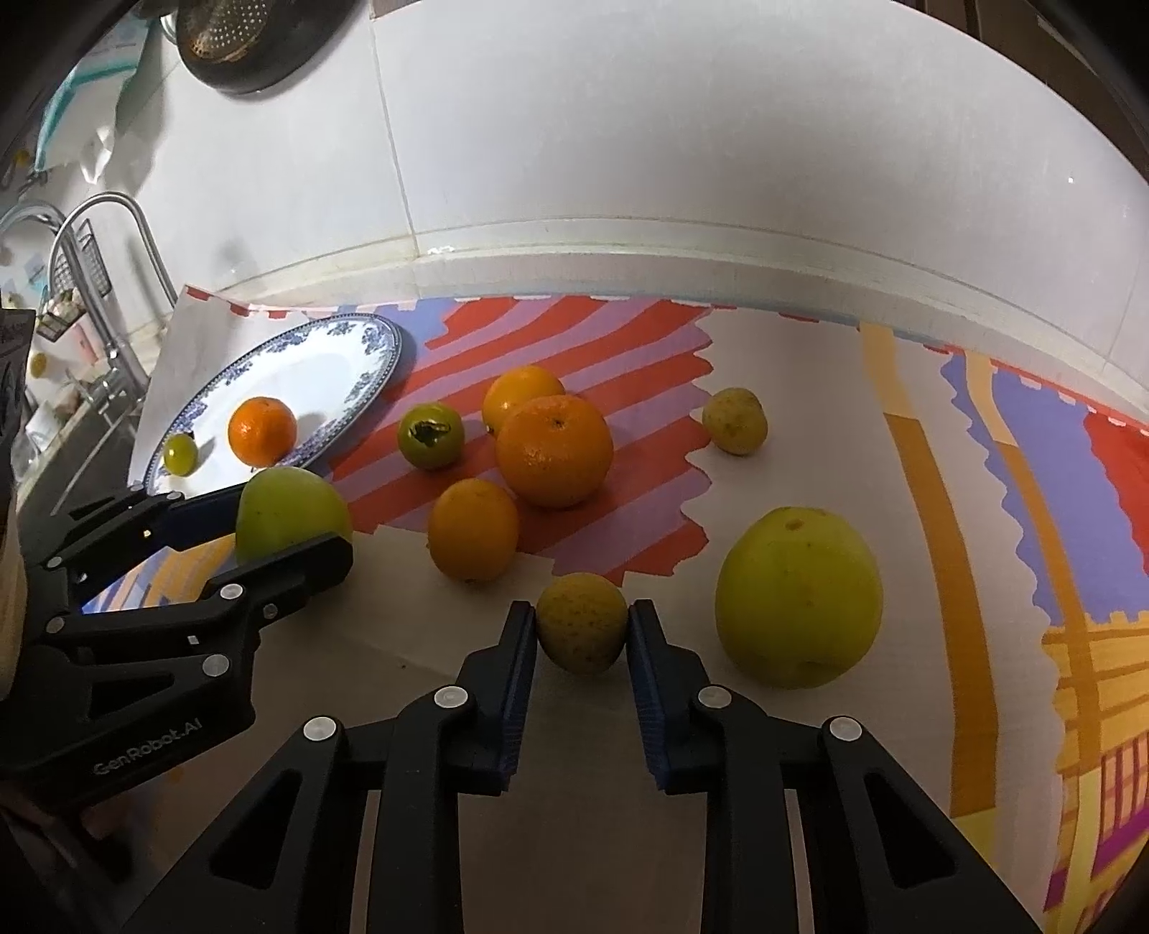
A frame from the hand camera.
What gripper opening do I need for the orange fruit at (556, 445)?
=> 4.2 cm
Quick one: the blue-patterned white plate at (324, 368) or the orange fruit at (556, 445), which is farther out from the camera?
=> the blue-patterned white plate
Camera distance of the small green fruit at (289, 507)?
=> 12.5 cm
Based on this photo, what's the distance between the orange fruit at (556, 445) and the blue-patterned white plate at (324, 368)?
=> 22.1 cm
